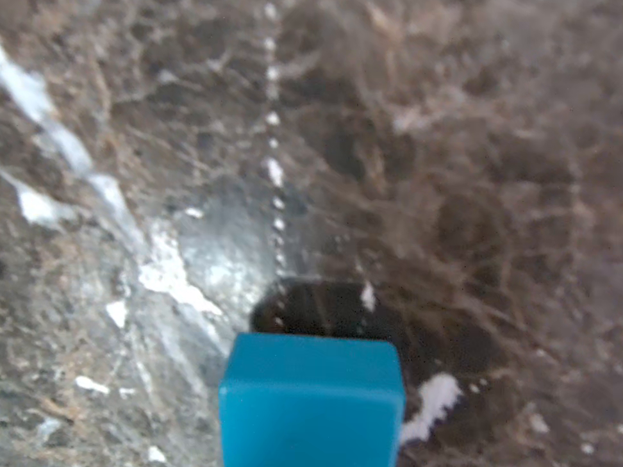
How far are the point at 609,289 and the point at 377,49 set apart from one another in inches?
2.01

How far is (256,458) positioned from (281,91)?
0.056 metres

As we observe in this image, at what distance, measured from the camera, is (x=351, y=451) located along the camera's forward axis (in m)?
0.070

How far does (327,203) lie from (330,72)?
19mm

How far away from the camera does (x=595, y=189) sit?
0.066 m

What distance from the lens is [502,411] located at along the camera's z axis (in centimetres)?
8.0

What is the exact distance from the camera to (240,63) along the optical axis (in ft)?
0.223

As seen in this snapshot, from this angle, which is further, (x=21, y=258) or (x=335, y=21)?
(x=21, y=258)

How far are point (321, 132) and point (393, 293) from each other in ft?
0.093

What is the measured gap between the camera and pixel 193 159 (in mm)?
74

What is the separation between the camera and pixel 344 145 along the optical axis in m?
0.069

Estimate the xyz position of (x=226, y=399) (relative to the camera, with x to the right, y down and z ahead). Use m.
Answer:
(-0.014, 0.025, 0.067)

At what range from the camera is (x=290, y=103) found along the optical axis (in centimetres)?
6.9

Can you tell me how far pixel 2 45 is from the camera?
7.4cm

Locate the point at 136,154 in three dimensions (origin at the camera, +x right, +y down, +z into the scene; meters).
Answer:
(-0.031, -0.013, 0.076)

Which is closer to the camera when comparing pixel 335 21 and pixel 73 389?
pixel 335 21

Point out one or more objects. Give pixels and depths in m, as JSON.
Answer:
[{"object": "teal block", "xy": [309, 419], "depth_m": 0.068}]

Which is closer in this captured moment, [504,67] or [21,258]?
[504,67]
